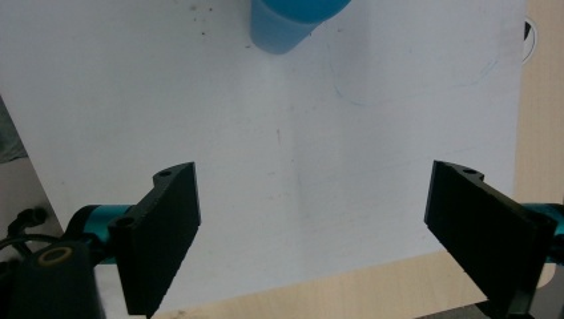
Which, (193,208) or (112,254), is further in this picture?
(193,208)

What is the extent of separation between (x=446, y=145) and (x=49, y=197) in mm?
409

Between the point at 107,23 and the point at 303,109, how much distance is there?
0.190 metres

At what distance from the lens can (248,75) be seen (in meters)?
0.271

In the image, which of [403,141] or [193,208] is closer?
[193,208]

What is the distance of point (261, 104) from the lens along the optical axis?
280mm

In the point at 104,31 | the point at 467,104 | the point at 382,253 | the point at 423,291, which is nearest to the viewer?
the point at 104,31

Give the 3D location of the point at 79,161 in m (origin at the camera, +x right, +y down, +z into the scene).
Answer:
(-0.194, 0.001, 0.276)

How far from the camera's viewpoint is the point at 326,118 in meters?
0.290

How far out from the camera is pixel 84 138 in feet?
0.890

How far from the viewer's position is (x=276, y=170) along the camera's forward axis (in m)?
0.299

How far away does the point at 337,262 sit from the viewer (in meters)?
0.336

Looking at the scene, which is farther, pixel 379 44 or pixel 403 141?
pixel 403 141

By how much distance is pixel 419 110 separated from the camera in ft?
0.977

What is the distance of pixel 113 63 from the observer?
0.257 m

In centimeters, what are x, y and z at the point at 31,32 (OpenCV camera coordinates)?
(-21.2, -10.9, 24.4)

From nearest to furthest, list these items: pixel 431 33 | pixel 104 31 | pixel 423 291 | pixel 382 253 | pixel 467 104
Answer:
pixel 104 31, pixel 431 33, pixel 467 104, pixel 382 253, pixel 423 291

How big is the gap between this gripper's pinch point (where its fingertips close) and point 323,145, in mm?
189

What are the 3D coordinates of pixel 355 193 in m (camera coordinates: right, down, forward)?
(0.082, 0.036, 0.315)

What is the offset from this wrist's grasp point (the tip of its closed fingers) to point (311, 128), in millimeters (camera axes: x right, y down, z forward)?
(22, -40, 179)

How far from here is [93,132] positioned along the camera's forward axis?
27.1 cm

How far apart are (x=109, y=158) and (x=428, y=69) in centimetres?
32.7

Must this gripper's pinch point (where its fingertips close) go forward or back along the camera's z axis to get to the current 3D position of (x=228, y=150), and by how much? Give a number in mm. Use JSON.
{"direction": "forward", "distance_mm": 176}

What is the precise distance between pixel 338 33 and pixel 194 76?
140mm

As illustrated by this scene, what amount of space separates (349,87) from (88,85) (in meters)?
0.243

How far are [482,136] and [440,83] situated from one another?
8.0cm

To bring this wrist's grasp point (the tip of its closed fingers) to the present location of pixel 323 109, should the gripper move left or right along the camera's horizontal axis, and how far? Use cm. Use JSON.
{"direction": "right", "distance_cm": 3.4}
